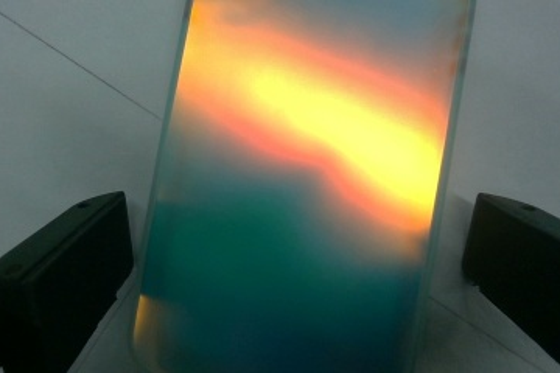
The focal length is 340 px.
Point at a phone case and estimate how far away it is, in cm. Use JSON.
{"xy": [302, 193], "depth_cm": 9.5}
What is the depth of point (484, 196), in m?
0.077
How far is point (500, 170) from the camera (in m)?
0.095
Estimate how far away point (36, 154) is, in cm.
10.1
